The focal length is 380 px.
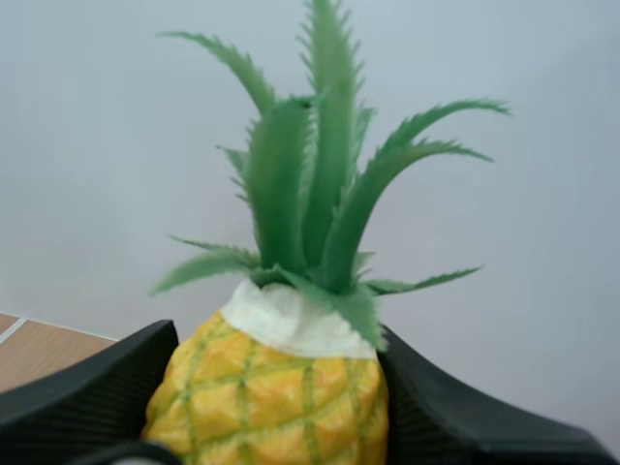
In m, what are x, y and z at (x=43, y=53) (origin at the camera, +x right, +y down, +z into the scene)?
(-0.197, -0.134, 0.272)

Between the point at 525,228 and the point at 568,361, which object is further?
the point at 568,361

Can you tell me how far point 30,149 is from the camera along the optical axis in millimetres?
328

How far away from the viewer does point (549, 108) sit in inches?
8.49

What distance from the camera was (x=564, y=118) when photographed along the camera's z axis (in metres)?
0.22

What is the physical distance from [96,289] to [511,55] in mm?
451

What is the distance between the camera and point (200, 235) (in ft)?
1.12

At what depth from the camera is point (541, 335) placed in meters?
0.32

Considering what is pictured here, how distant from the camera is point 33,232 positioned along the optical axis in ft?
1.29

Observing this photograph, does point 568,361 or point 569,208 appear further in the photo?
point 568,361

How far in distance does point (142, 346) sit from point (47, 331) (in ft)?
1.64

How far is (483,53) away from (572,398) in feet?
1.08

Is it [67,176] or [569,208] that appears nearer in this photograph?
[569,208]

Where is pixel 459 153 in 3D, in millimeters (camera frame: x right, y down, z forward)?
(96, -54, 243)

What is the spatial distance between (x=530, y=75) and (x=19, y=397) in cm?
25.5

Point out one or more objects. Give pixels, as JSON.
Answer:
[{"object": "pineapple", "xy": [282, 401]}]

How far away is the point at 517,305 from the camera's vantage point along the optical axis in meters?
0.30

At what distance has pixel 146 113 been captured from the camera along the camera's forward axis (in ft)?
0.92
